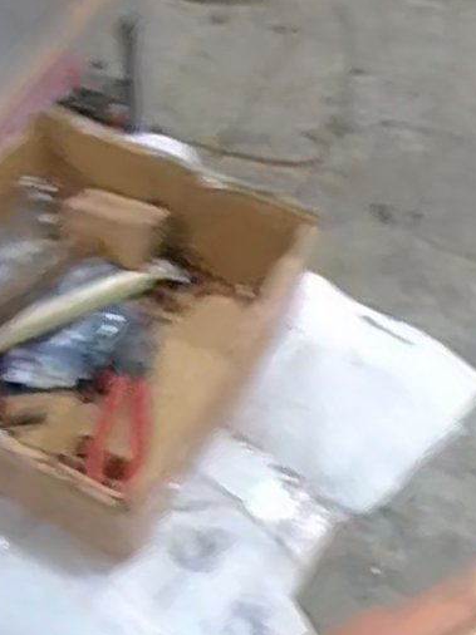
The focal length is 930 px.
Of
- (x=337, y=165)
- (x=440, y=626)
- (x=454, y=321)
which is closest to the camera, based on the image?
(x=440, y=626)

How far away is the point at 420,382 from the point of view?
2.914 ft

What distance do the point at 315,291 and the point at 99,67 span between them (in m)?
0.61

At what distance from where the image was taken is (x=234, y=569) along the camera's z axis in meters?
0.74

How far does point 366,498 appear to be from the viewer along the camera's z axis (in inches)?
31.34

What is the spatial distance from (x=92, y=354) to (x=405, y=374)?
29.3 cm

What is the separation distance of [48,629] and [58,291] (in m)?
0.28

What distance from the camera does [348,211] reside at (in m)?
2.17

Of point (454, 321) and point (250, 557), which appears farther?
point (454, 321)

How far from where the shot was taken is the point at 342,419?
0.82 meters

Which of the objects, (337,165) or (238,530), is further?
(337,165)

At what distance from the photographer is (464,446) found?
1.79 m

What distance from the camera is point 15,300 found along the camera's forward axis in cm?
75.1

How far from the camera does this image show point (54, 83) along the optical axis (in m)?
1.14

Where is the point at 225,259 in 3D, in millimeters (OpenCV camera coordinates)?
(-12, -53, 871)

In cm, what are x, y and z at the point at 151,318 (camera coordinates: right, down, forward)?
(-7.9, 0.1, 84.6)

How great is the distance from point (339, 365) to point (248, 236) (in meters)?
0.14

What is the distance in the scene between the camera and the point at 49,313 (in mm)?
771

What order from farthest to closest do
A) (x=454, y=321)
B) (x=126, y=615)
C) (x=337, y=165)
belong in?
(x=337, y=165)
(x=454, y=321)
(x=126, y=615)

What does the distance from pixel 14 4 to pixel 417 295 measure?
3.170 ft

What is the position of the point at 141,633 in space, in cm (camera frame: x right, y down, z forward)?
(-7.1, 23.3, 66.9)

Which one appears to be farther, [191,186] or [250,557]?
[191,186]

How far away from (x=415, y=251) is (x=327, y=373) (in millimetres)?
1068
